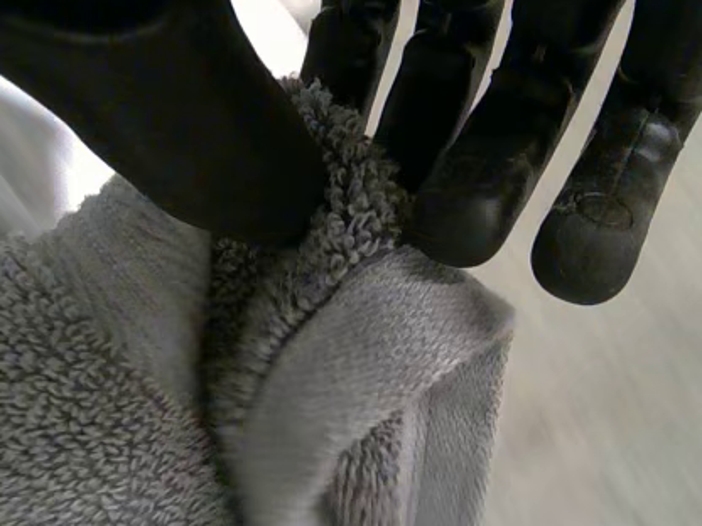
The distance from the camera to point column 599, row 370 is 0.595 m.
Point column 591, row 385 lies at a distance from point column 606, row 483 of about 0.087 m.
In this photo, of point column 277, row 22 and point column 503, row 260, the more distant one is point column 277, row 22.
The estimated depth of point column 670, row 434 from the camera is 0.550 m.
